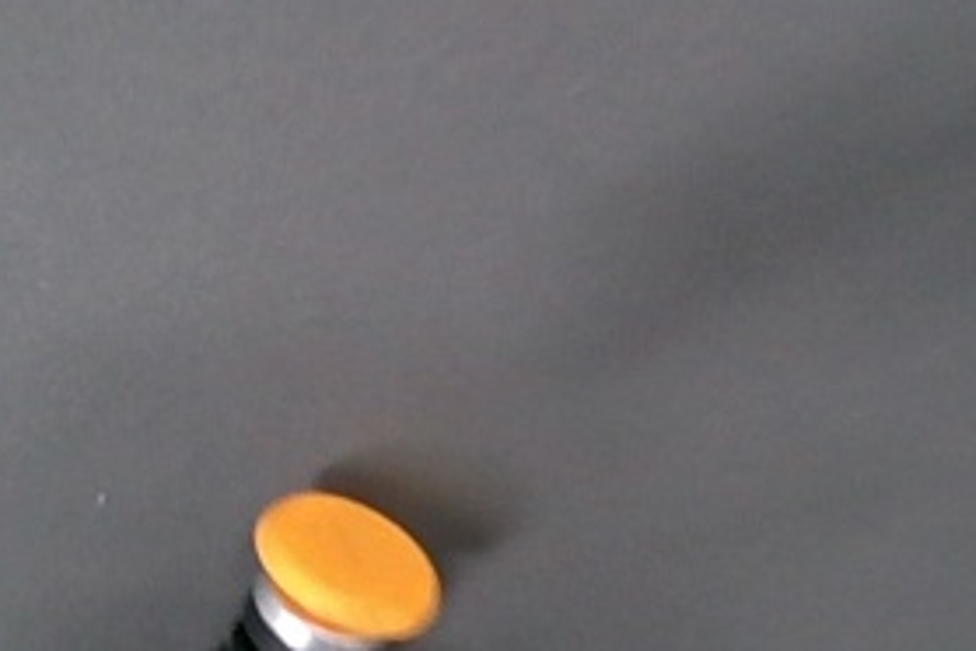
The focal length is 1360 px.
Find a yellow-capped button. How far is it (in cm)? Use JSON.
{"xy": [341, 561], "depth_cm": 26.7}
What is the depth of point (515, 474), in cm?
28.5
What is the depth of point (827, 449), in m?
0.281
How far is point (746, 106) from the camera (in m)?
0.263
